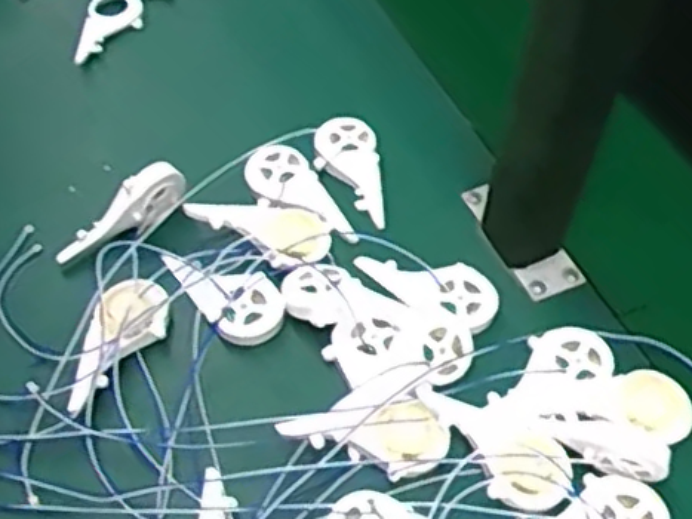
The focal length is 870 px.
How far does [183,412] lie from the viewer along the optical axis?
0.484 metres

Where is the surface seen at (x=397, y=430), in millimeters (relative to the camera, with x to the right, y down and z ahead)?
(29, 96, 487)

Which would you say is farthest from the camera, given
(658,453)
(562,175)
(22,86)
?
(22,86)

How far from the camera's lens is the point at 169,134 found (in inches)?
28.59

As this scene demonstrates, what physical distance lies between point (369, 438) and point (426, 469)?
36 millimetres

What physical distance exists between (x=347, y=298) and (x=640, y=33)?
0.226 m

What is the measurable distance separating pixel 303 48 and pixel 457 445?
1.347ft

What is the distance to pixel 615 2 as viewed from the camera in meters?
0.428

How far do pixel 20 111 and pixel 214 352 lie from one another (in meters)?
0.296

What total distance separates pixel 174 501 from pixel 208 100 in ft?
1.254

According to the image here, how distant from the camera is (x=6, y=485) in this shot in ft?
1.558

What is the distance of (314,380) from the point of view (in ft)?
1.704

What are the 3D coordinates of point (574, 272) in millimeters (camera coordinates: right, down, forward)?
(151, 8, 570)

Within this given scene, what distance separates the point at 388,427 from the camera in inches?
19.14

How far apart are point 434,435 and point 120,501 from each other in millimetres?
176

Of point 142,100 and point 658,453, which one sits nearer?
point 658,453

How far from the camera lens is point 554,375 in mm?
510

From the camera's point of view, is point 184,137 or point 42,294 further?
point 184,137

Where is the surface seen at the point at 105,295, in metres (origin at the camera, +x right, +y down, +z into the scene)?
(-0.150, 0.023, 0.543)

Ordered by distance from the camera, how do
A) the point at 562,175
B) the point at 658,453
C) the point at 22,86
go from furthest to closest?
1. the point at 22,86
2. the point at 562,175
3. the point at 658,453

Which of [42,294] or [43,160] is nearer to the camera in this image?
[42,294]

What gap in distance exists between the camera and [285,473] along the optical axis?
46.7cm

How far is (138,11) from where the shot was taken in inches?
28.94
